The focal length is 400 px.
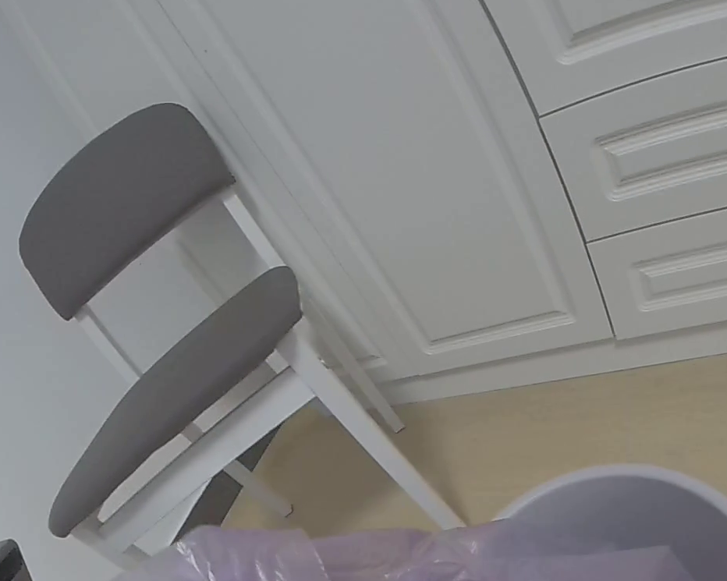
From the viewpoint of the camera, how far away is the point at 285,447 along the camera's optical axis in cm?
110.8

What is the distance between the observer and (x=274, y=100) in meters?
0.622

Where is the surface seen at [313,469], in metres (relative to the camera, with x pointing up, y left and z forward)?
(-0.422, 0.132, 0.922)

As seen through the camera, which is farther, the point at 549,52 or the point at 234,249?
the point at 234,249

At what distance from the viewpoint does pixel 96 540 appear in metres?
0.377

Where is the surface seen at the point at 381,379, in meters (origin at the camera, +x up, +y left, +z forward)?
(-0.194, -0.039, 0.890)

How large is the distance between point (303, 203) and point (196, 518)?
83.8 centimetres

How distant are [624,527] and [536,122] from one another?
0.468 metres

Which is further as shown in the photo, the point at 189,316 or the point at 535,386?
the point at 189,316

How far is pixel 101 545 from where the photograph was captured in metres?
0.379

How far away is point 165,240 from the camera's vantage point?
923 mm

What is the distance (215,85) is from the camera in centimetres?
64.9

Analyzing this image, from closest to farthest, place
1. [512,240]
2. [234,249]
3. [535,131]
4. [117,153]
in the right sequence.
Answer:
1. [535,131]
2. [512,240]
3. [117,153]
4. [234,249]

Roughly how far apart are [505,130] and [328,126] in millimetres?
254

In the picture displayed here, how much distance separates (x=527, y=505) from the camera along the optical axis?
0.867ft

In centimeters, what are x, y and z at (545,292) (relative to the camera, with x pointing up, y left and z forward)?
(0.5, -28.1, 59.7)

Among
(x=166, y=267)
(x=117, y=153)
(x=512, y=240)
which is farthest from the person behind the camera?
(x=166, y=267)

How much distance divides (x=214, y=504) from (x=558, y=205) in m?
1.073

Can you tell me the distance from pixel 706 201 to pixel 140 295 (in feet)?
4.033

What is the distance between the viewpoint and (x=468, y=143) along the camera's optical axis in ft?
1.749

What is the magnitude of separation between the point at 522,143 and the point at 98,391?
1.032m

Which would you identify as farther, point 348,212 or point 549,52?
point 348,212

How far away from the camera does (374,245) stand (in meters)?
0.694
